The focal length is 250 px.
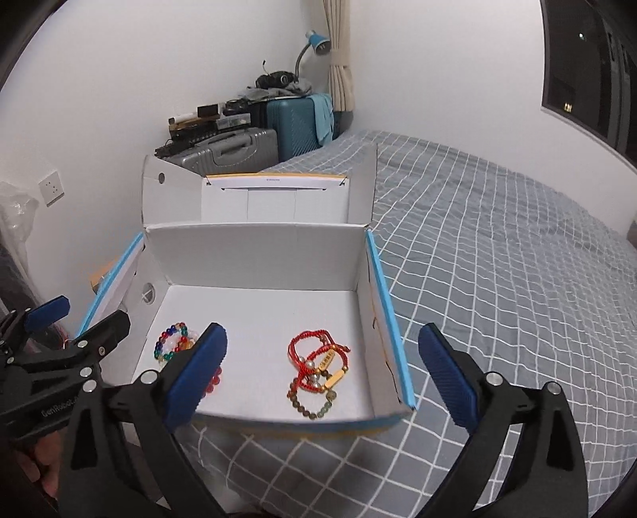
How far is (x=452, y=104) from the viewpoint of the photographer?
86.2 cm

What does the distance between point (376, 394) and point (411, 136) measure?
1.19 meters

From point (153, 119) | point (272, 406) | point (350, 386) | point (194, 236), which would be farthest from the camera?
point (153, 119)

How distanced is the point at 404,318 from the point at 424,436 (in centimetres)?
17.7

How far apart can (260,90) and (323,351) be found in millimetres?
1020

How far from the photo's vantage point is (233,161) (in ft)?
2.51

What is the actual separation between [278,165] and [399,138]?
62.1 cm

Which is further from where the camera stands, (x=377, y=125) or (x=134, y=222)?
(x=377, y=125)

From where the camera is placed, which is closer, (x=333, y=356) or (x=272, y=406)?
(x=272, y=406)

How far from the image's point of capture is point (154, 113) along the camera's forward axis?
24.99 inches

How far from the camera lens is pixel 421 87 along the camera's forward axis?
89.2 cm

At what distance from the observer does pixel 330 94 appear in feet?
3.35

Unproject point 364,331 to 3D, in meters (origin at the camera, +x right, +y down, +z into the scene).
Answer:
(0.053, 0.097, 0.318)

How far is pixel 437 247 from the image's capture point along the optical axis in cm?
49.6

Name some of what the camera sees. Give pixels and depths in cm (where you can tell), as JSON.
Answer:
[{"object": "red cord bracelets", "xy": [318, 372]}, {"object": "lid", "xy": [275, 199], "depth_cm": 52.6}, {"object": "checked bed", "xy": [497, 259], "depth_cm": 47.8}]

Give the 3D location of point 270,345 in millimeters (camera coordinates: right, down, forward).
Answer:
(-73, 114, 306)

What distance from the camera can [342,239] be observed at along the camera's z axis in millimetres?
326

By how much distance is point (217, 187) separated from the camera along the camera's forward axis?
0.51 m
